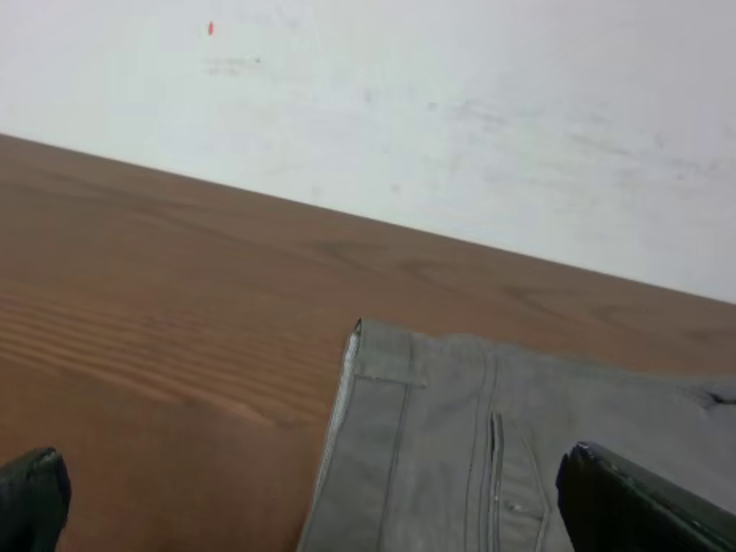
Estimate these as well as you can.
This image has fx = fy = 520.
**how far the grey cloth located at <463, 410> from gripper fingers
Reply in plain English.**
The gap from the gripper tips to the grey cloth located at <463, 410> is around 28.8 centimetres.

